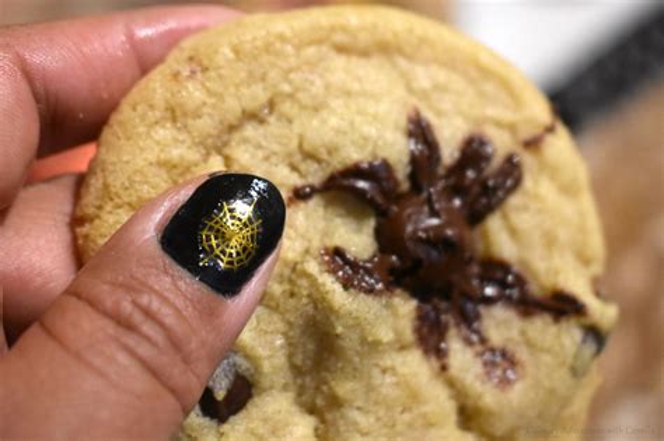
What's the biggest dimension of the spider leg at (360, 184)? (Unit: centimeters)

1.5 centimeters.

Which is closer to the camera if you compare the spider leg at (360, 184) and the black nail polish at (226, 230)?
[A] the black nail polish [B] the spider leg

A

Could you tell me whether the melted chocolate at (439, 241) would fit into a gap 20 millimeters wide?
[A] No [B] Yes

A

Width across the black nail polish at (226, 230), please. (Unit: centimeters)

1.2 centimeters.

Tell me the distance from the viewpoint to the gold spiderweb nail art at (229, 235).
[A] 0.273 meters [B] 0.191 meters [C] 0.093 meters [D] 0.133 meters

D

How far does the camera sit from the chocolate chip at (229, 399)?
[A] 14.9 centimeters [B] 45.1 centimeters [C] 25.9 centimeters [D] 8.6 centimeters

A

